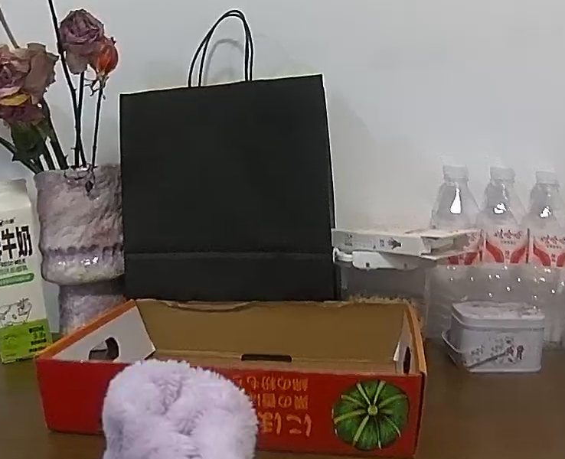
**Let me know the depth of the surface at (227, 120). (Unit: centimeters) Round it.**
Maybe 65 cm.

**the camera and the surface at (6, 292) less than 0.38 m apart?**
nope

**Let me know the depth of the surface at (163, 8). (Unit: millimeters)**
Estimated at 754 mm.

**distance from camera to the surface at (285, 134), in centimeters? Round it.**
Around 63 cm.

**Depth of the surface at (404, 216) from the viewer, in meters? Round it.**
Its depth is about 0.74 m.

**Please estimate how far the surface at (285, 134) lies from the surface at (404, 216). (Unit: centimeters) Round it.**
21 cm or so.

